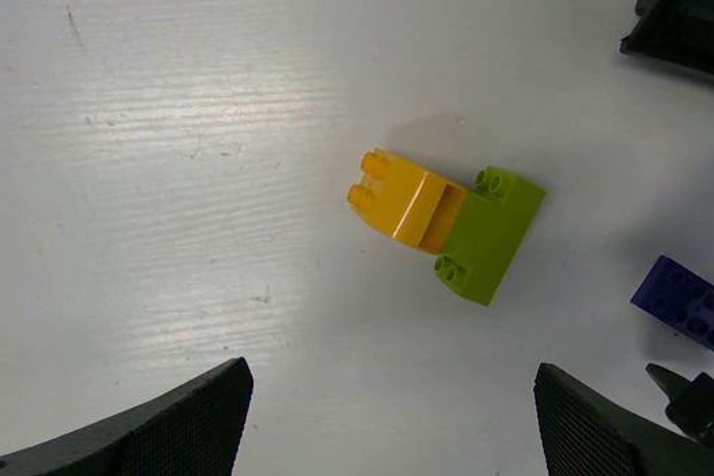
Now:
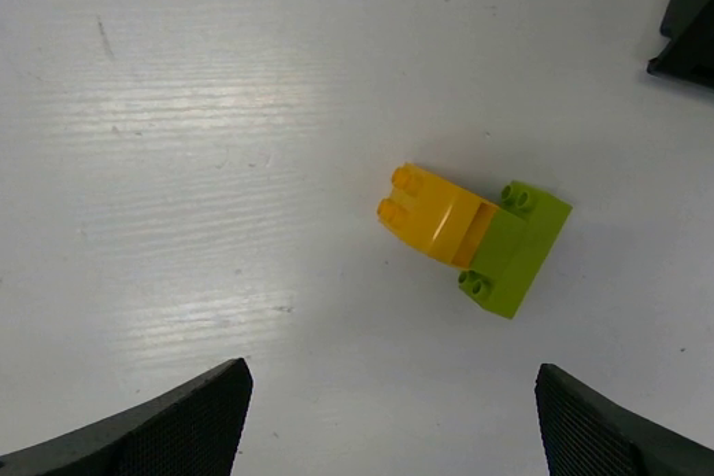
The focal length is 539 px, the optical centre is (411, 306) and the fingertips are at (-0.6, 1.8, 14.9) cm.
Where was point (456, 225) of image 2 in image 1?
[423, 209]
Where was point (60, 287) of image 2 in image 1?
[37, 279]
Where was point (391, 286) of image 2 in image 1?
[367, 274]
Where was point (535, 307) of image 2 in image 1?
[511, 294]
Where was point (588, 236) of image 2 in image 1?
[563, 221]
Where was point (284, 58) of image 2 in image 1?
[253, 46]
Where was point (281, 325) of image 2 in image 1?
[258, 316]
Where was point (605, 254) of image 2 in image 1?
[582, 240]
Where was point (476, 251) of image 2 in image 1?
[447, 236]
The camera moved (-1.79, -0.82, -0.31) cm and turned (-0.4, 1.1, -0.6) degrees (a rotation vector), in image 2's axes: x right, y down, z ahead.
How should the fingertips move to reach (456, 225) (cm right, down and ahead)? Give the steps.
Match in image 1: (423, 209)
Lens distortion: small
Corrected for the turn = (423, 209) rotated by (0.4, -1.1, 0.6) degrees = (414, 205)
Parallax in x = 414 − 456 = -42 px
Pixels from centre = 414 − 411 = 3 px
Depth = (focal length × move right − pixels from centre × move ahead) ÷ parallax = (539 × (-1.79) − 3 × (-0.31)) ÷ (-42) = (-964.81 − (-0.93)) ÷ (-42) = -963.88 ÷ (-42) = 22.9 cm
Right of the camera = (x − centre x) × depth ÷ focal length = (456 − 411) × 22.9 ÷ 539 = 1.9 cm
Down from the camera = (y − centre y) × depth ÷ focal length = (225 − 306) × 22.9 ÷ 539 = -3.4 cm
Offset = (right, down, depth) − fingertips = (1.9, -3.4, 22.9) − (-0.6, 1.8, 14.9) = (2.5, -5.2, 8.0) cm
Is that point where the fingertips would close? no
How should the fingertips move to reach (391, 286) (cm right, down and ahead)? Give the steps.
Match in image 1: (367, 274)
Lens distortion: small
Corrected for the turn = (367, 274) rotated by (0.4, -1.1, 0.6) degrees = (357, 270)
Parallax in x = 357 − 391 = -34 px
Pixels from centre = 357 − 411 = -54 px
Depth = (focal length × move right − pixels from centre × move ahead) ÷ parallax = (539 × (-1.79) − (-54) × (-0.31)) ÷ (-34) = (-964.81 − 16.74) ÷ (-34) = -981.55 ÷ (-34) = 28.9 cm
Right of the camera = (x − centre x) × depth ÷ focal length = (391 − 411) × 28.9 ÷ 539 = -1.1 cm
Down from the camera = (y − centre y) × depth ÷ focal length = (286 − 306) × 28.9 ÷ 539 = -1.1 cm
Offset = (right, down, depth) − fingertips = (-1.1, -1.1, 28.9) − (-0.6, 1.8, 14.9) = (-0.5, -2.9, 14.0) cm
Is that point where the fingertips would close? no
